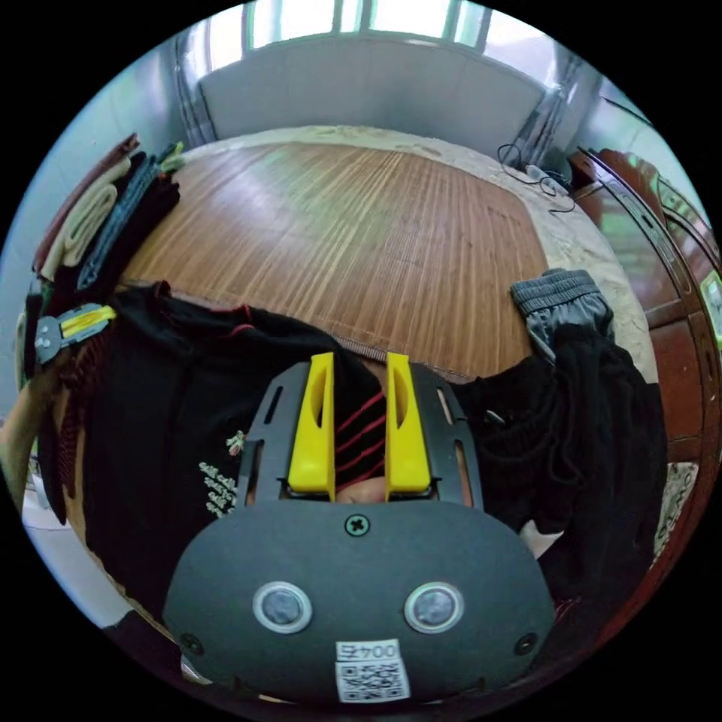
1. The spot at pixel column 190, row 259 further away than the spot at pixel column 188, row 469?
Options: No | Yes
Yes
2. Straight-line distance, the spot at pixel column 199, row 368 to the spot at pixel column 366, row 204?
Options: 29.2 centimetres | 45.2 centimetres
29.2 centimetres
3. How far from the camera would you say the spot at pixel column 225, row 229 is?
Options: 7.4 centimetres | 22.4 centimetres | 38.9 centimetres | 12.9 centimetres
22.4 centimetres
4. The spot at pixel column 199, row 368 further away than the spot at pixel column 366, row 204?
Options: No | Yes
No
